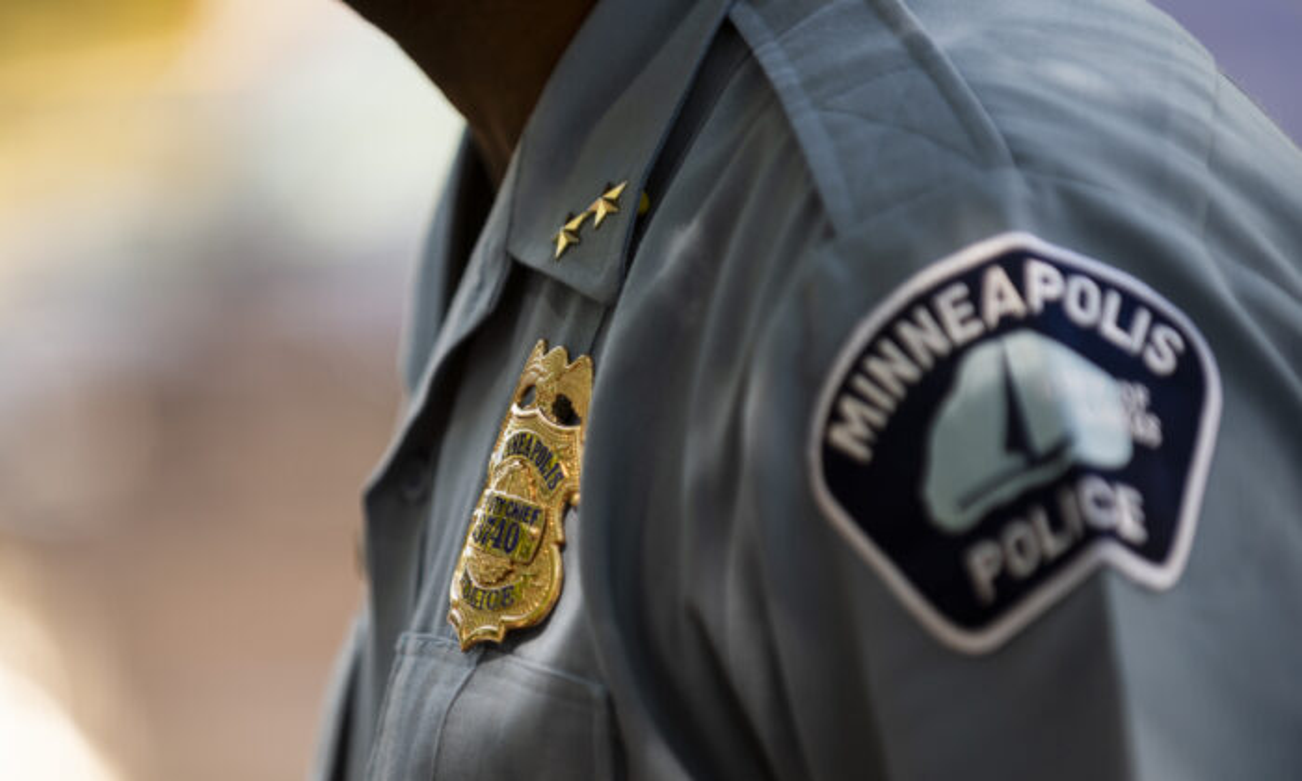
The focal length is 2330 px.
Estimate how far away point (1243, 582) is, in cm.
48.8
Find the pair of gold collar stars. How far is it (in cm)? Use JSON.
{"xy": [596, 216], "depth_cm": 62.1}
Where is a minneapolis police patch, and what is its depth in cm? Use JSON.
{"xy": [1014, 436], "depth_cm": 48.0}
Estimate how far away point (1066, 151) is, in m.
0.519
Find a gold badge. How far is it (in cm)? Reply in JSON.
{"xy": [523, 504], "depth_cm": 59.3}
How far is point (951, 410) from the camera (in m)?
0.487
